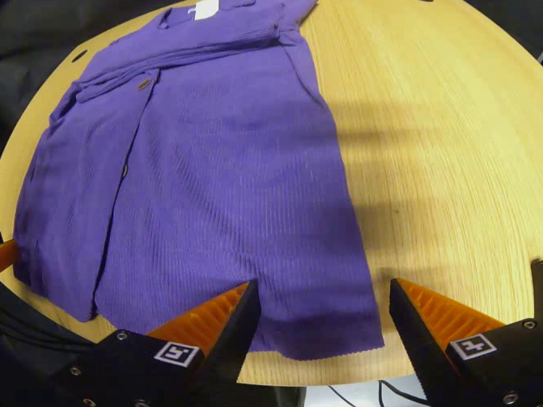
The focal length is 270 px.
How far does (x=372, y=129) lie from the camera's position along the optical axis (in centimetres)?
18.5

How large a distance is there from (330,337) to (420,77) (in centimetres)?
27.2

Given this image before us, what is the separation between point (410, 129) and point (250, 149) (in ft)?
0.427

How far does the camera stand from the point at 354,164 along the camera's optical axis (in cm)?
17.6

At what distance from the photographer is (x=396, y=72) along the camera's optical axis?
20.8 centimetres

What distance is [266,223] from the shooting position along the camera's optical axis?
0.540ft

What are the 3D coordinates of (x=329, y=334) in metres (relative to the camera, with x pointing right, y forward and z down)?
(0.031, 0.134, 0.090)

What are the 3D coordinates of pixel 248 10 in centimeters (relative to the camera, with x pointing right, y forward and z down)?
(-5.3, 29.6, -33.3)

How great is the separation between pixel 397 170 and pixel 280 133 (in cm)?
9.3

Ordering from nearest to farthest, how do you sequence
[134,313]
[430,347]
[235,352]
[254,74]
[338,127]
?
[430,347]
[235,352]
[134,313]
[338,127]
[254,74]

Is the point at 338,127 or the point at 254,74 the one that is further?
the point at 254,74

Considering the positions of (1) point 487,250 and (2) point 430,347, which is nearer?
(2) point 430,347

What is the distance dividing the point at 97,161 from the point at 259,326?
21.9cm

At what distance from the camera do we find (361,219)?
0.527 ft

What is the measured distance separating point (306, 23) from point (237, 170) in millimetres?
271

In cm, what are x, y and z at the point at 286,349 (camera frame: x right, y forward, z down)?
(0.5, 13.5, 10.1)

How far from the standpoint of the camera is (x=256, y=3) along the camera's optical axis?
1.042 feet

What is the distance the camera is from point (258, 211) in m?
0.169

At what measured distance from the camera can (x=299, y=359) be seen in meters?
0.131

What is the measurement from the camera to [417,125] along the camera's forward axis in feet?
0.589

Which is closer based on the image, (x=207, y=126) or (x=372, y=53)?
(x=207, y=126)

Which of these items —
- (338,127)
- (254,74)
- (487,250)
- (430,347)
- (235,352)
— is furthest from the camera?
(254,74)

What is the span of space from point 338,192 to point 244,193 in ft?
0.206
